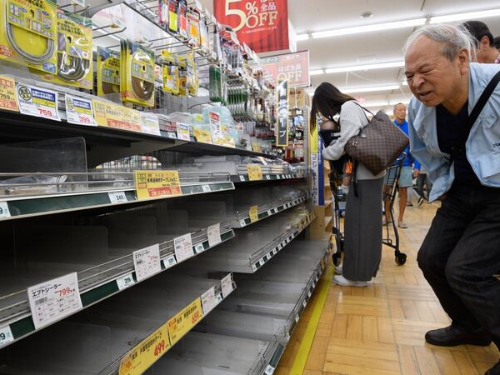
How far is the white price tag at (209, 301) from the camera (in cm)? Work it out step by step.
Edge pixels: (214, 287), (204, 315)
Real span ≈ 11.2 cm
Span in the image = √((214 - 204)² + (315 - 287)²) = 30 px
Focal length ≈ 350 px
Distance = focal length · real span / span in the image = 350 · 11.2 / 30 = 130.7 cm
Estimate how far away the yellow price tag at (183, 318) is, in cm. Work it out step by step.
Edge pixels: (168, 335), (201, 305)
Real span ≈ 14.5 cm
Span in the image = √((201 - 168)² + (335 - 305)²) = 45 px
Distance = focal length · real span / span in the image = 350 · 14.5 / 45 = 112.8 cm
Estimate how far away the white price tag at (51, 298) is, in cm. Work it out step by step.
Edge pixels: (30, 310), (80, 293)
Real span ≈ 9.6 cm
Span in the image = √((80 - 30)² + (310 - 293)²) = 53 px
Distance = focal length · real span / span in the image = 350 · 9.6 / 53 = 63.4 cm
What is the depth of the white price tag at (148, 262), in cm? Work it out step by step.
Edge pixels: (144, 247), (149, 277)
Real span ≈ 8.0 cm
Span in the image = √((149 - 144)² + (277 - 247)²) = 30 px
Distance = focal length · real span / span in the image = 350 · 8.0 / 30 = 93.3 cm
